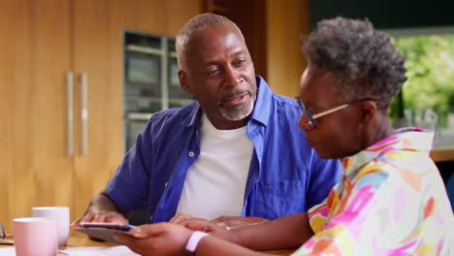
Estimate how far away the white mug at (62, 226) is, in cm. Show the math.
Edges: (59, 206), (59, 247)
True span ≈ 10.1 cm
Span in the image = 247 − 206 = 41 px
Focal length ≈ 890 px
Distance from the camera = focal length × true span ÷ span in the image = 890 × 10.1 ÷ 41 = 219.2 cm
